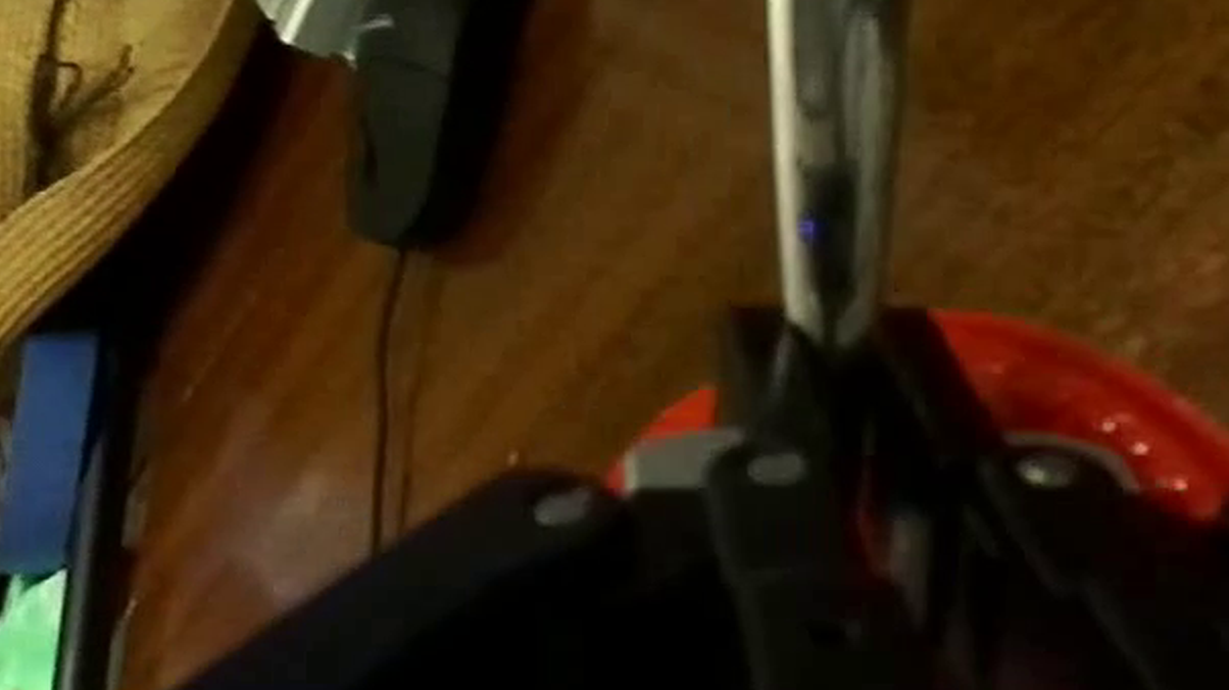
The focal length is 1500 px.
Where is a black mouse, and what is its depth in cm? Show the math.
Position in the image: (439, 31)
Opposite edges: (354, 48), (506, 88)
Apparent size = sqrt((506 - 354)**2 + (88 - 48)**2) = 157 px
Real size ~ 4.5 cm
Depth = focal length * real size / apparent size = 1500 * 4.5 / 157 = 43.0 cm
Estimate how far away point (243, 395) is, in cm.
50.9
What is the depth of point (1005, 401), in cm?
16.3
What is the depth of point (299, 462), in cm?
45.4
